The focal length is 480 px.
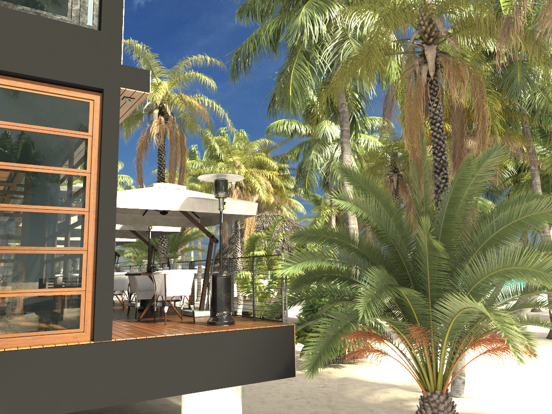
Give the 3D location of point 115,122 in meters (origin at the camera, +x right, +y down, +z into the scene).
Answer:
(-1.93, -0.91, 5.75)

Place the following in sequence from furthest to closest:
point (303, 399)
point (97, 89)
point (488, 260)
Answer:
point (303, 399) → point (488, 260) → point (97, 89)

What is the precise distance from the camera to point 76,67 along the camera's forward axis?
18.3ft

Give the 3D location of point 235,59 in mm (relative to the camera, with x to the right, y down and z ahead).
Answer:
(-1366, -4640, 16036)

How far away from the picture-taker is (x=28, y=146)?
528cm

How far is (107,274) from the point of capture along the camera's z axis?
5457mm

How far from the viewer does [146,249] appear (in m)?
23.5

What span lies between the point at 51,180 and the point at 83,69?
1.36m

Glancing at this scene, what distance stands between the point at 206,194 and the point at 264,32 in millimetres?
9456

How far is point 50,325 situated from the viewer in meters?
5.15

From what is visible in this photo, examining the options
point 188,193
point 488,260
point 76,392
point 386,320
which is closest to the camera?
point 76,392

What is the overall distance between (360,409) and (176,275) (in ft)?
14.2

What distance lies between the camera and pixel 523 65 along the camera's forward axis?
1968 cm

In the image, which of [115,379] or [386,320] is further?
[386,320]

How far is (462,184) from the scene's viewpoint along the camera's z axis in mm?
6648

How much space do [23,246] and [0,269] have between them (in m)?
0.31

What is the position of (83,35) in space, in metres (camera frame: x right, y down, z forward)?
(-2.29, -1.94, 5.69)

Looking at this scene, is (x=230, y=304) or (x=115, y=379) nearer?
(x=115, y=379)

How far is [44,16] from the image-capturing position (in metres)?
5.55

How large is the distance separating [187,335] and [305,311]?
8223 mm

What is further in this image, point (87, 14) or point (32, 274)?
point (87, 14)

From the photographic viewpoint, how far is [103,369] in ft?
17.4

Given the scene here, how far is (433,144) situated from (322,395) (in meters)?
5.66
